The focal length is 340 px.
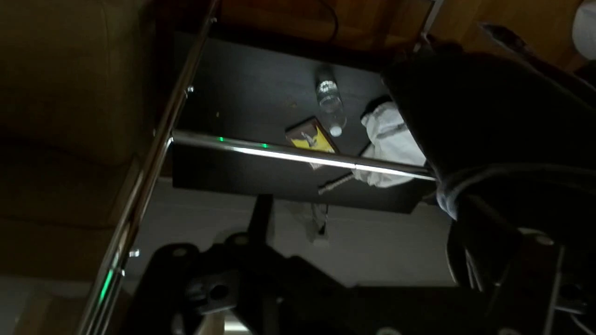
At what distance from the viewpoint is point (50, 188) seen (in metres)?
0.94

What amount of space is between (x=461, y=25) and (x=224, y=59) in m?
0.94

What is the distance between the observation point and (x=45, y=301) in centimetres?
101.7

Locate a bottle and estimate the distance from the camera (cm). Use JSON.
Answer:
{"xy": [330, 102], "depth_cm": 88.1}

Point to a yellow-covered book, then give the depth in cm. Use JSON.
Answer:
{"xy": [309, 138], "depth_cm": 103.3}

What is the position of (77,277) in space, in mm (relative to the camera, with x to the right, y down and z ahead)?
(-673, 328, 1031)

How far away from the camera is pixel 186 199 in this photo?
5.287ft

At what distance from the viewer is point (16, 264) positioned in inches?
37.56

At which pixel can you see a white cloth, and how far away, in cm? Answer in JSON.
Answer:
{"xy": [393, 144], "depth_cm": 99.4}

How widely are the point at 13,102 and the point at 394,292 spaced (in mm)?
1133

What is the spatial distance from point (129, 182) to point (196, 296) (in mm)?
1047

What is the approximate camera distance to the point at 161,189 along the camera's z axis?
1.62 meters

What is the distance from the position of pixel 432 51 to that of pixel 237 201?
1131 millimetres

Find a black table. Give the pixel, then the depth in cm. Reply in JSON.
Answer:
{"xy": [251, 78], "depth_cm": 91.8}

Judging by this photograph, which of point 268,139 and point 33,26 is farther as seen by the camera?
point 268,139

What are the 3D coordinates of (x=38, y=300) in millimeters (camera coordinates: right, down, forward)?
(-777, 392, 1015)

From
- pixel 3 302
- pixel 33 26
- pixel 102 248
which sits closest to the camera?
pixel 33 26

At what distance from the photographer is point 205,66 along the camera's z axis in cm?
89.0

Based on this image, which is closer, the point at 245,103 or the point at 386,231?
the point at 245,103

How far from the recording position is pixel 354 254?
156.6 centimetres

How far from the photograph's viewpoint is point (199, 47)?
0.73 meters
